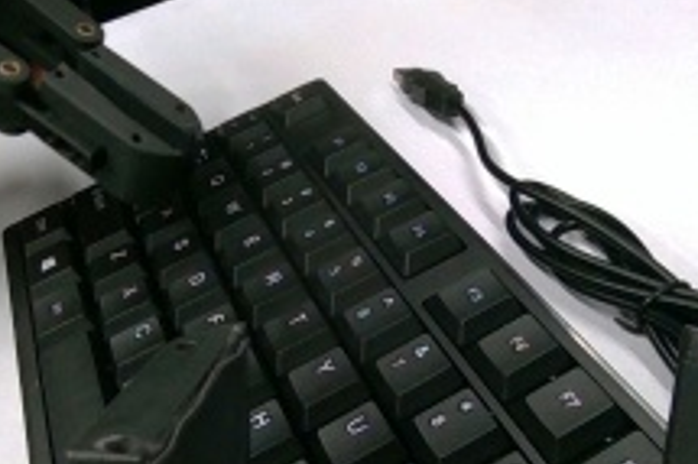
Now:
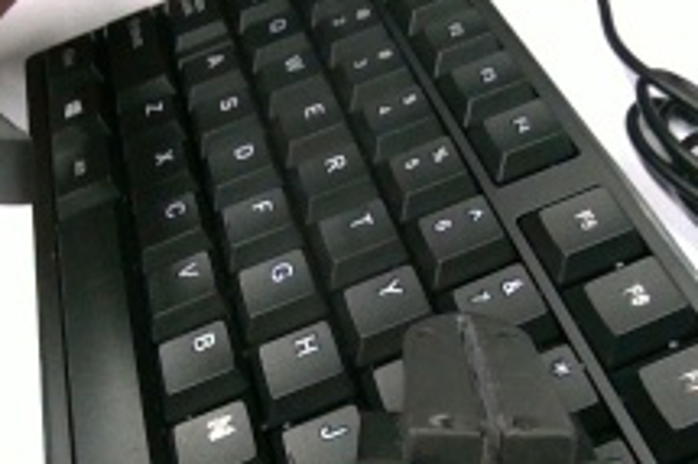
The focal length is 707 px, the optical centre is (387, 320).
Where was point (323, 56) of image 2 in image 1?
[256, 199]
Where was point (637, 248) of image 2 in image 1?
[517, 309]
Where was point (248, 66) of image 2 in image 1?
[194, 214]
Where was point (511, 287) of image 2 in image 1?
[421, 351]
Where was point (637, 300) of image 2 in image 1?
[520, 347]
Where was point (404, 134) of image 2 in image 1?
[326, 249]
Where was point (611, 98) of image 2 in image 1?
[492, 207]
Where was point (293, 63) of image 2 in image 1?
[232, 207]
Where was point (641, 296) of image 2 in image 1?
[522, 344]
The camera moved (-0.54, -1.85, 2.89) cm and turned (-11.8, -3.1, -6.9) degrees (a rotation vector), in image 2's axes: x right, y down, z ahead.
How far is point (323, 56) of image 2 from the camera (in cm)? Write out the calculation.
In image 1: (256, 199)
Lens distortion: small
Corrected for the turn = (256, 199) rotated by (11.8, 3.1, 6.9) degrees = (314, 30)
Shift in y = 30 - 56 = -26 px
Pixels from centre = 30 - 320 = -290 px
Depth = (focal length × move down - pixels from centre × move ahead) / shift = (707 × (-1.85) - (-290) × 2.89) / (-26) = (-1307.95 - (-838.1)) / (-26) = -469.85 / (-26) = 18.1 cm
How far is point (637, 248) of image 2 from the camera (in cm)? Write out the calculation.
In image 1: (517, 309)
Lens distortion: small
Corrected for the turn = (517, 309) rotated by (11.8, 3.1, 6.9) degrees = (570, 179)
Shift in y = 179 - 248 = -69 px
Pixels from centre = 179 - 320 = -141 px
Depth = (focal length × move down - pixels from centre × move ahead) / shift = (707 × (-1.85) - (-141) × 2.89) / (-69) = (-1307.95 - (-407.49)) / (-69) = -900.46 / (-69) = 13.1 cm
